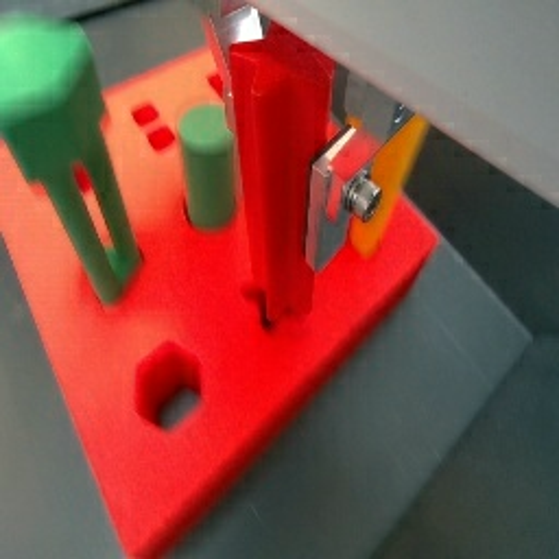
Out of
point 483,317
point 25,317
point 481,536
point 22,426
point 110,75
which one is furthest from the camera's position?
point 110,75

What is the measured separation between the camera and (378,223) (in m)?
0.208

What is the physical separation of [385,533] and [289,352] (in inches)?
3.99

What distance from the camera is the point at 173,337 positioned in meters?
0.187

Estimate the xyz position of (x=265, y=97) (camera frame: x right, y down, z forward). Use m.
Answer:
(-0.002, -0.038, 0.095)

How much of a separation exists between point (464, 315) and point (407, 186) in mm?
102

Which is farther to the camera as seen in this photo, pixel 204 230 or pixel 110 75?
pixel 110 75

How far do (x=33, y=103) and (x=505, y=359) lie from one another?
30.6cm

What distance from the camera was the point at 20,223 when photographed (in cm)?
20.9

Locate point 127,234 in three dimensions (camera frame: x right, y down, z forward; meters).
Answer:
(-0.079, -0.018, 0.185)

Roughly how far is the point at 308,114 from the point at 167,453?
5.17 inches

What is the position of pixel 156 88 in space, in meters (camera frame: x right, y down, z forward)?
(-0.095, -0.117, 0.276)

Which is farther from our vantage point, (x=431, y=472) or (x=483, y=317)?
(x=483, y=317)

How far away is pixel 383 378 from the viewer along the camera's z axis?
0.242 meters

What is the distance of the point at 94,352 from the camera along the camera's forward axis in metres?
0.179

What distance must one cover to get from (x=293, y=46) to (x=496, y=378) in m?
0.242

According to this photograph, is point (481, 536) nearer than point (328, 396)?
Yes

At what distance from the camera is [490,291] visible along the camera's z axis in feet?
0.922

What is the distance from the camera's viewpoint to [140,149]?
0.245 metres

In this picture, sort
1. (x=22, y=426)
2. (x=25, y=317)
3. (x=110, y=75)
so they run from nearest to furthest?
(x=22, y=426), (x=25, y=317), (x=110, y=75)

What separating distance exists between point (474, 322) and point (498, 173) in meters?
0.087

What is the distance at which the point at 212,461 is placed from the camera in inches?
6.40

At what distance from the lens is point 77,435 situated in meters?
0.209
